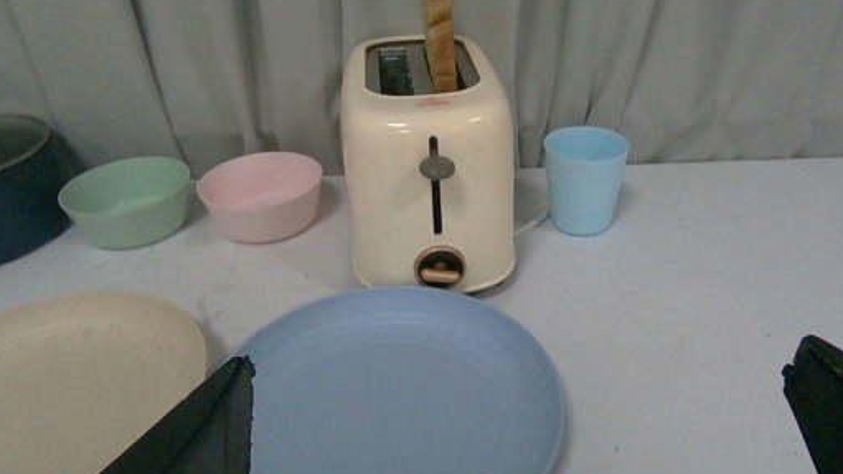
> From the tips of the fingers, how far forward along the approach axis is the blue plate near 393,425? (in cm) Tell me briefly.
Roughly 22.2 cm ahead of the tips.
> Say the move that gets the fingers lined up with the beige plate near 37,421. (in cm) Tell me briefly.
Approximately 27.7 cm to the left and 26.7 cm down.
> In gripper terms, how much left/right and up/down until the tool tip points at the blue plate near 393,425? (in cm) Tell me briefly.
Approximately 3.9 cm to the left and 26.1 cm down.
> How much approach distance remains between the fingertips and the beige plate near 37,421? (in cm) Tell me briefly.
22.8 cm forward.
